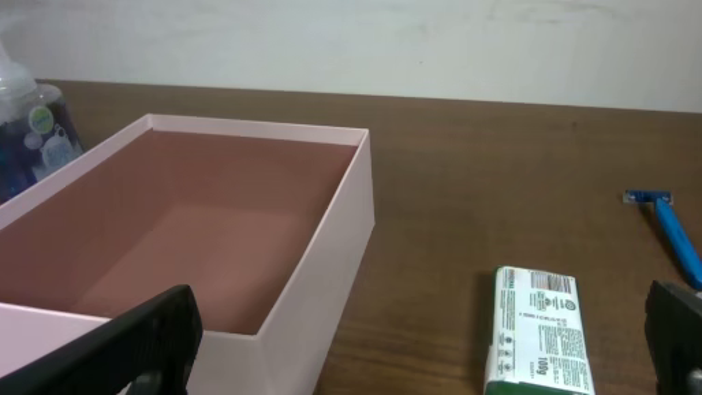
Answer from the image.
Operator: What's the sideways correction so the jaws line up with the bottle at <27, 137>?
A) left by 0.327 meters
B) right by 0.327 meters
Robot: A)
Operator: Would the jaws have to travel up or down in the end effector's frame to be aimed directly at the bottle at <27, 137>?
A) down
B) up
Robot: A)
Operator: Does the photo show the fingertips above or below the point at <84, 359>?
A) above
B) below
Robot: A)
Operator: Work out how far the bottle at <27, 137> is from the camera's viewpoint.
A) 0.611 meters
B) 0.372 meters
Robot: B)
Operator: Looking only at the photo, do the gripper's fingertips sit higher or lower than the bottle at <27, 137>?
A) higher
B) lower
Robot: B)
